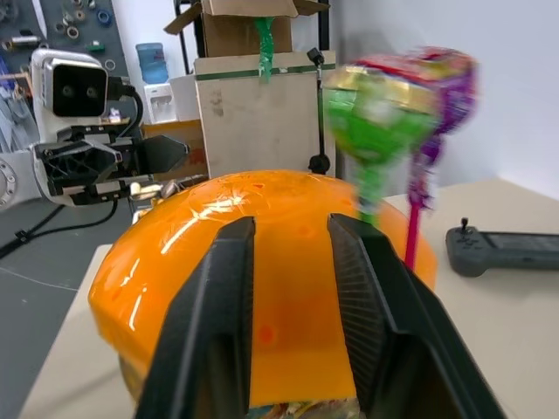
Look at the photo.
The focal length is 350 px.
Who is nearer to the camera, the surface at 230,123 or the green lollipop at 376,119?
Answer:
That's the green lollipop at 376,119.
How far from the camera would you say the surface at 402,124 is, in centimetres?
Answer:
The camera is 10.8 cm from the surface at 402,124.
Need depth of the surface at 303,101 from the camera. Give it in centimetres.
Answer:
Its depth is about 99.9 cm.
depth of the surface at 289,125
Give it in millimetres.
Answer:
It's roughly 1020 mm from the lens.
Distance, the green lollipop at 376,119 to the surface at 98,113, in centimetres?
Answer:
Just about 25.3 cm.
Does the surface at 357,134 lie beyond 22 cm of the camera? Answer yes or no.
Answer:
no
